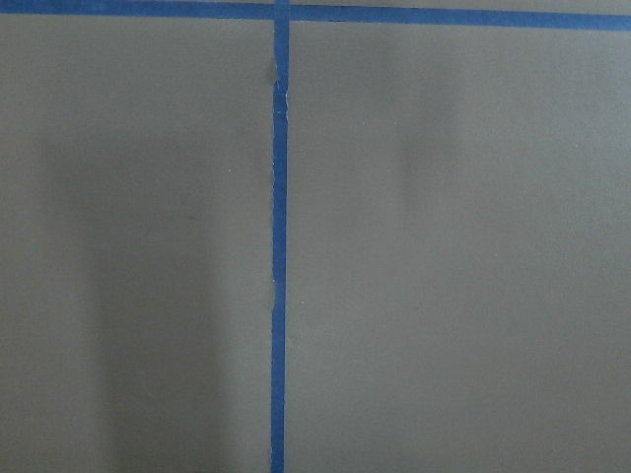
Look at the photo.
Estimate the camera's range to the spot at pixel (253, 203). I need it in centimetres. The range from the camera to the spot at pixel (253, 203) is 31.9 cm.
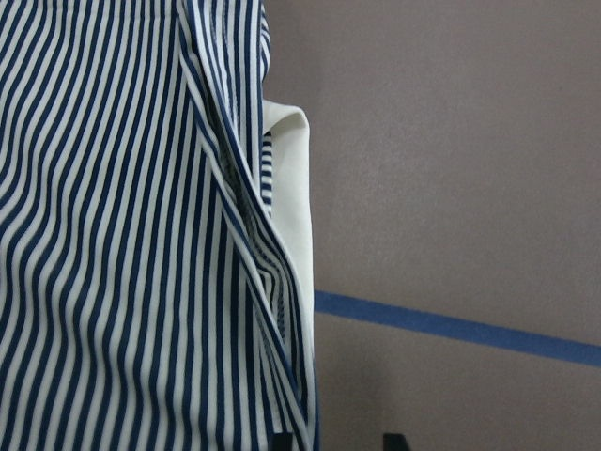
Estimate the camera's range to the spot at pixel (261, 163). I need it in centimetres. The range from the camera to the spot at pixel (261, 163) is 20.7 cm.
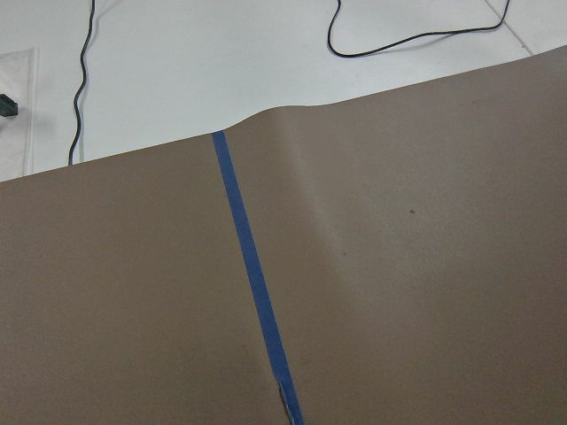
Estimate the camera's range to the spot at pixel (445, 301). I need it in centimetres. The range from the camera to the spot at pixel (445, 301) is 26.7 cm.
